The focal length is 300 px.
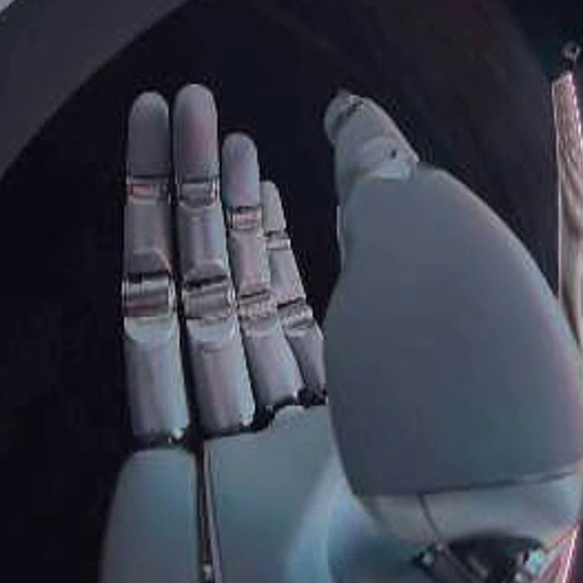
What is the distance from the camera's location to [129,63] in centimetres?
24.2

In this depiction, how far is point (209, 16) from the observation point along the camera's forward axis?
281mm

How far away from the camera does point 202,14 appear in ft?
0.909

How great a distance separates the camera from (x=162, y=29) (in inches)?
10.09
